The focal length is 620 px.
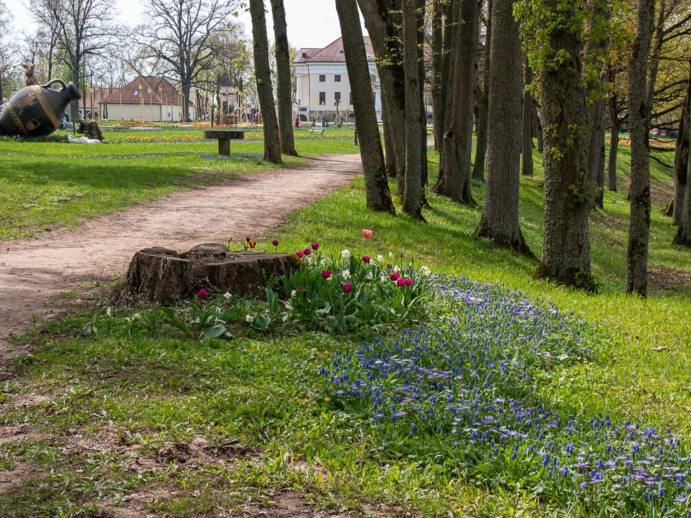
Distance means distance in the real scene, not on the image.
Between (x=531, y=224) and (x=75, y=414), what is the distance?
504 inches

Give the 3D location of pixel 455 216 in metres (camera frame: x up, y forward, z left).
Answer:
(0.89, 12.86, -2.29)

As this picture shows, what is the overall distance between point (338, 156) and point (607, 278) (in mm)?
17001

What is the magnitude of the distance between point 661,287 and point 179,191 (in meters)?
10.0

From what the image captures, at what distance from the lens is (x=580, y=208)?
8.04 meters

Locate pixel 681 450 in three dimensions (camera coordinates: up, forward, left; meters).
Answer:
(-1.04, 3.30, -1.82)

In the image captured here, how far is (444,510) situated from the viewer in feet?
9.83

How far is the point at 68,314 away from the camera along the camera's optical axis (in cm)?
570

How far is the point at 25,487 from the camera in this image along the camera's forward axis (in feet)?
9.91

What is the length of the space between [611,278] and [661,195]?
2296 cm

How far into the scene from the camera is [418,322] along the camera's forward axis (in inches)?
227

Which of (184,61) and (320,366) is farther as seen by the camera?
(184,61)

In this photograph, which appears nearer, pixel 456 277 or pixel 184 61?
pixel 456 277

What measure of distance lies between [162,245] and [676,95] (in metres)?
22.6

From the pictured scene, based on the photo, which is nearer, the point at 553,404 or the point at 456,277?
the point at 553,404

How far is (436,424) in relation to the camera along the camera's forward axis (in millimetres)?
3736

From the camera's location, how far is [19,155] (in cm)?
1751

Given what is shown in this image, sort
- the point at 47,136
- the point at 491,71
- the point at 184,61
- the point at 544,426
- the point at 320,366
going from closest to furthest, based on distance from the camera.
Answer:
the point at 544,426 → the point at 320,366 → the point at 491,71 → the point at 47,136 → the point at 184,61

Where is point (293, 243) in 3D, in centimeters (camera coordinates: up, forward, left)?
(22, 878, 73)

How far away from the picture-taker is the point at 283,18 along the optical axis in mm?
20263

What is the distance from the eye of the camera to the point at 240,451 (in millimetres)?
3505

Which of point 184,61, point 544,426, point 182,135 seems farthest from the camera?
point 184,61

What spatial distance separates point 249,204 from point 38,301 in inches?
260
